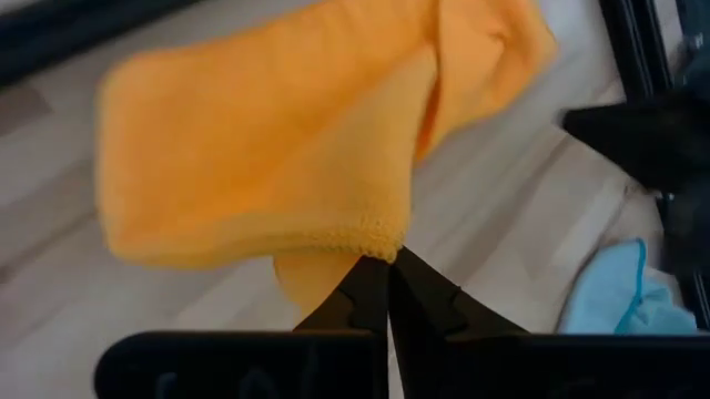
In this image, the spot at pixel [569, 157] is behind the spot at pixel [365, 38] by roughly one hundred forty-five millimetres.
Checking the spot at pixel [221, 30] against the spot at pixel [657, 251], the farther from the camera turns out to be the spot at pixel [657, 251].
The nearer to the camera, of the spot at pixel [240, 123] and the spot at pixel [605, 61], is the spot at pixel [240, 123].
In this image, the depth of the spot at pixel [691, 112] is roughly two hundred twenty-four millimetres.
